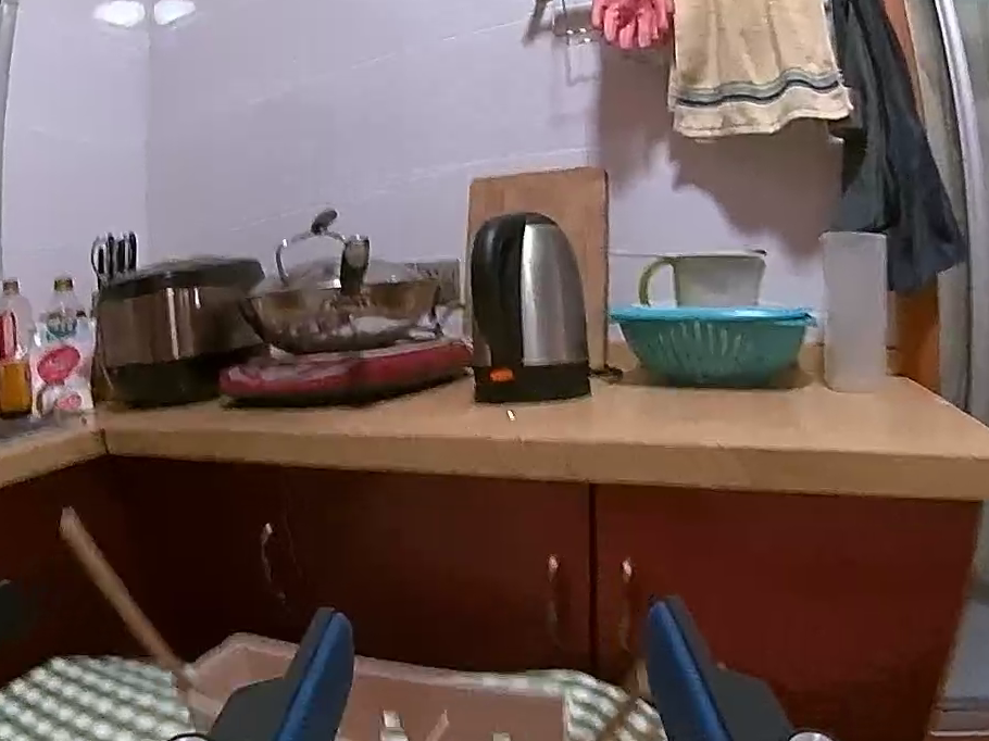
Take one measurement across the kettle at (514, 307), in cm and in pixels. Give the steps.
True size ≈ 13.8 cm
Edge pixels: (470, 309), (582, 304)
Apparent size = √((582 − 470)² + (309 − 304)²) = 112 px
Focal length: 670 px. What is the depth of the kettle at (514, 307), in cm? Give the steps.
Distance from the camera = focal length × true size ÷ apparent size = 670 × 13.8 ÷ 112 = 82.6 cm
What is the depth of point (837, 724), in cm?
57.4
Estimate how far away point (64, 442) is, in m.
0.80
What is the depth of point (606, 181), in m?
1.07
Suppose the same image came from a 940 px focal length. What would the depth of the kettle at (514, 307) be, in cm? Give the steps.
Distance from the camera = focal length × true size ÷ apparent size = 940 × 13.8 ÷ 112 = 115.8 cm
